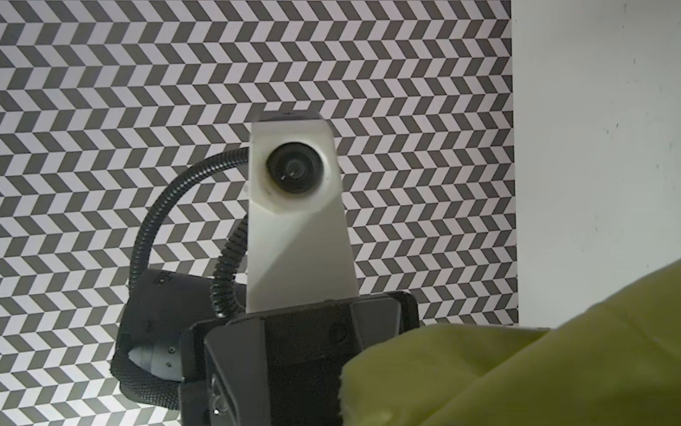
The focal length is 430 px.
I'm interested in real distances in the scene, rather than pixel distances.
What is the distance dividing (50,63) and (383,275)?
0.519m

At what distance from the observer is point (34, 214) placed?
2.055ft

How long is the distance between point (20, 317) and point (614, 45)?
790 millimetres

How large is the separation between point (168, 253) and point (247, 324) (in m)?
0.500

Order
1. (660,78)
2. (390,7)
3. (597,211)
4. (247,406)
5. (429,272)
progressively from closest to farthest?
(247,406) < (660,78) < (597,211) < (390,7) < (429,272)

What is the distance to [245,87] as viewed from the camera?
23.67 inches

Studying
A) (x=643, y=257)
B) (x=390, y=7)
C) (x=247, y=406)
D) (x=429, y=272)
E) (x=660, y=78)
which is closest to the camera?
(x=247, y=406)

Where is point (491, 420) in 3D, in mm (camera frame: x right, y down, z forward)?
(34, 43, 93)

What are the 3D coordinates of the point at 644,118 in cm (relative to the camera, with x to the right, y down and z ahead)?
(24.7, -7.2, 31.7)

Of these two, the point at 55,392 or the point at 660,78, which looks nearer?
the point at 660,78

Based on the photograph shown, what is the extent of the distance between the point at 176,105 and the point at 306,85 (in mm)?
175

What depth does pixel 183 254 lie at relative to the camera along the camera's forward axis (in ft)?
2.073

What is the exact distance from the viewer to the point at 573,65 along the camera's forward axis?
42.1 centimetres

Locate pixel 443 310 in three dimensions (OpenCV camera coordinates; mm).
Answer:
(171, 146, 684)

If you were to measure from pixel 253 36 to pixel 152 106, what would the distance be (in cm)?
16.1

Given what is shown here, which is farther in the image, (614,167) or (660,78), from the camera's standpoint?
(614,167)

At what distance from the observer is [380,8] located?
1.917ft

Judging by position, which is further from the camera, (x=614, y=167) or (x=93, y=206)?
(x=93, y=206)

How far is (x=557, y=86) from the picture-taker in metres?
0.463

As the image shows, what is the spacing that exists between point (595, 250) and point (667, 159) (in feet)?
0.477

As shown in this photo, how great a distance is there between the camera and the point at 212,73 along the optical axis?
59.6 cm

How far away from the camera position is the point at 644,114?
31.7 centimetres

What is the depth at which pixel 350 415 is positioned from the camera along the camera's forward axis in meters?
0.121
